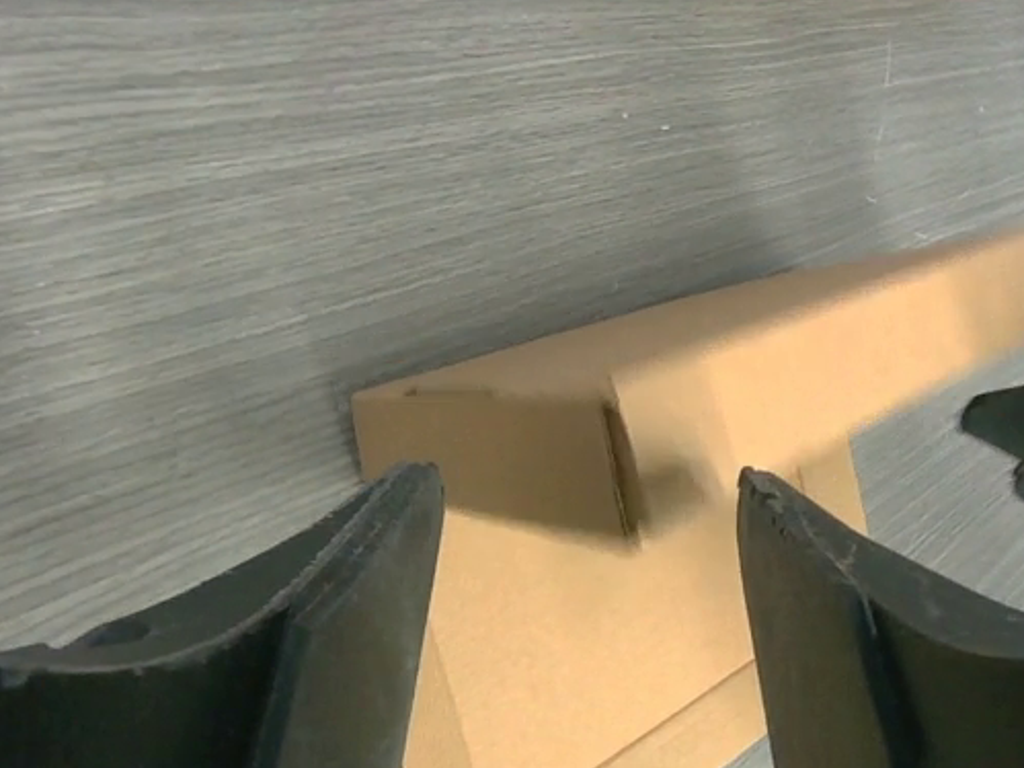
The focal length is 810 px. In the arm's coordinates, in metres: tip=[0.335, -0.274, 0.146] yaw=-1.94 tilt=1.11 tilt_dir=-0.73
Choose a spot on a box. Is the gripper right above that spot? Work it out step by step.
Box: pixel (592, 446)
Where the gripper would land: (575, 482)
Offset right in the picture: about 0.002 m
Offset up in the picture: about 0.006 m
Picture right, in the arm's axes = (cos(yaw), sin(yaw)) = (cos(-1.94), sin(-1.94)) = (-0.361, -0.933)
Picture up, in the arm's axes = (-sin(yaw), cos(yaw)) = (0.933, -0.361)
Move = offset right * picture right + offset up * picture up = 0.002 * (-0.361, -0.933) + 0.006 * (0.933, -0.361) = (0.005, -0.004) m
New position = tip + move = (0.335, -0.274) + (0.005, -0.004) = (0.340, -0.278) m
Distance to move = sqrt(0.005^2 + (-0.004)^2) = 0.006 m
Lined up (within 0.02 m)? 0.006 < 0.02, so yes
